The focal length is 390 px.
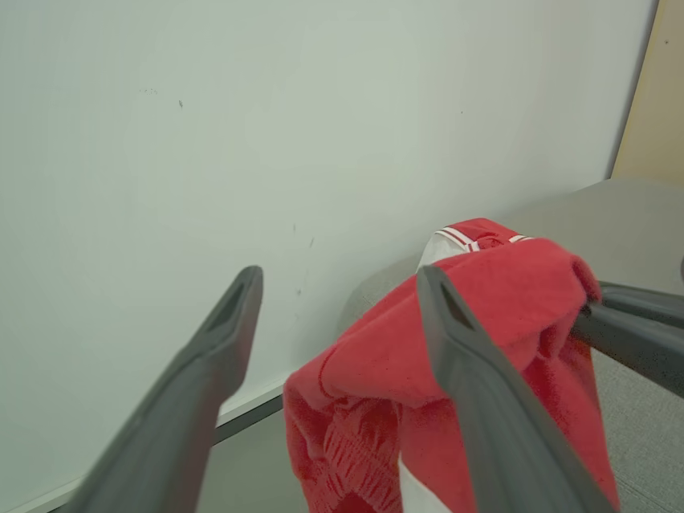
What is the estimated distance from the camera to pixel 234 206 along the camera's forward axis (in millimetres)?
592

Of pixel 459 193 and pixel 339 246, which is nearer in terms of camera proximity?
pixel 339 246

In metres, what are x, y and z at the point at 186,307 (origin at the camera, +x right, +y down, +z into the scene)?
(-0.240, 0.079, 0.598)

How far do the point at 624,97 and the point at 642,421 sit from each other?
1.172 metres

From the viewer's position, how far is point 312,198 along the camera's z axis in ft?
2.224

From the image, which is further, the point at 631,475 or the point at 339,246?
the point at 339,246

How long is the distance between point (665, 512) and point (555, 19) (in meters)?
0.989

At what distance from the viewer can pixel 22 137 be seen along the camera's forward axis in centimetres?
40.9

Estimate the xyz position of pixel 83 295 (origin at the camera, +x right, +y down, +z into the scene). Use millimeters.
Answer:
(-339, 51, 500)

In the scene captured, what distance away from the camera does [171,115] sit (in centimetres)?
49.5

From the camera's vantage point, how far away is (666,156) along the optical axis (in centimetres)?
105.4

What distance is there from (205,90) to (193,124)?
4.7 centimetres

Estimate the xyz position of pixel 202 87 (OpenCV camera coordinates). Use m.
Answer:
(-0.180, -0.220, 0.506)

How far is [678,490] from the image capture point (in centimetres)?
32.7

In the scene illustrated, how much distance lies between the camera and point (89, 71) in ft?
1.394

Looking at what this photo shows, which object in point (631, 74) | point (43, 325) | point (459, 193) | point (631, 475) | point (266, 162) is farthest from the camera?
point (631, 74)

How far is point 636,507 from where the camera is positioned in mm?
333

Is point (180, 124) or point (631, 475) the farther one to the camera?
point (180, 124)

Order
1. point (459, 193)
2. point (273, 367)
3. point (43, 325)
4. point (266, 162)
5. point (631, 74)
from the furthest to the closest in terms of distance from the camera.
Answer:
point (631, 74) → point (459, 193) → point (273, 367) → point (266, 162) → point (43, 325)

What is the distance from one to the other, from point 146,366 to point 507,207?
95.2 centimetres

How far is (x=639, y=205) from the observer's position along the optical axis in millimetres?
874

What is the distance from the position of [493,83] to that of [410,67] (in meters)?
0.262

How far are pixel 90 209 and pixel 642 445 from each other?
25.76 inches
